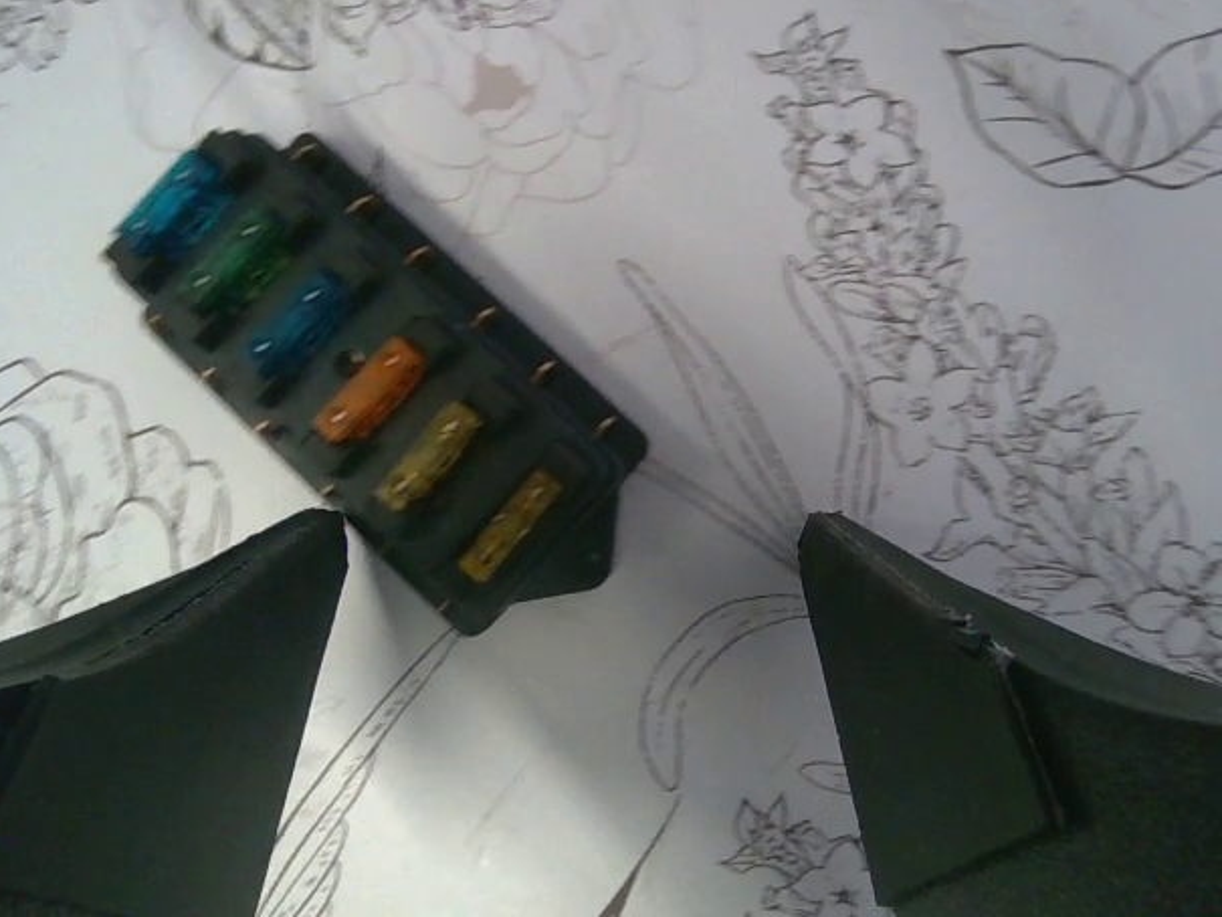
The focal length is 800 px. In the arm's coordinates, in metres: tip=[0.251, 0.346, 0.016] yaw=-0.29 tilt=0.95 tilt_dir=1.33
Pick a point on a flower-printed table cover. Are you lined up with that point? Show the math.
Flower-printed table cover: at (865, 215)
Where the gripper would land if lowered straight down: (551, 532)
Error right in the picture: about 0.061 m
Error up in the picture: about 0.062 m
Picture right, in the arm's axes = (cos(yaw), sin(yaw)) = (cos(-0.29), sin(-0.29)) = (0.958, -0.286)
Picture up, in the arm's axes = (-sin(yaw), cos(yaw)) = (0.286, 0.958)
Move = error right * picture right + error up * picture up = 0.061 * (0.958, -0.286) + 0.062 * (0.286, 0.958) = (0.076, 0.042) m
Goal = tip + move = (0.251, 0.346) + (0.076, 0.042) = (0.327, 0.388) m
Length of the move = sqrt(0.076^2 + 0.042^2) = 0.087 m
Lined up (within 0.02 m)? 0.087 >= 0.02, so no
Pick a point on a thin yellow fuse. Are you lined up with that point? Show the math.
Thin yellow fuse: at (439, 447)
Where the gripper would land if lowered straight down: (551, 532)
Error right in the picture: about -0.016 m
Error up in the picture: about 0.014 m
Picture right, in the arm's axes = (cos(yaw), sin(yaw)) = (cos(-0.29), sin(-0.29)) = (0.958, -0.286)
Picture up, in the arm's axes = (-sin(yaw), cos(yaw)) = (0.286, 0.958)
Move = error right * picture right + error up * picture up = -0.016 * (0.958, -0.286) + 0.014 * (0.286, 0.958) = (-0.011, 0.018) m
Goal = tip + move = (0.251, 0.346) + (-0.011, 0.018) = (0.240, 0.364) m
Length of the move = sqrt((-0.011)^2 + 0.018^2) = 0.021 m
Lined up (within 0.02 m)? 0.021 >= 0.02, so no
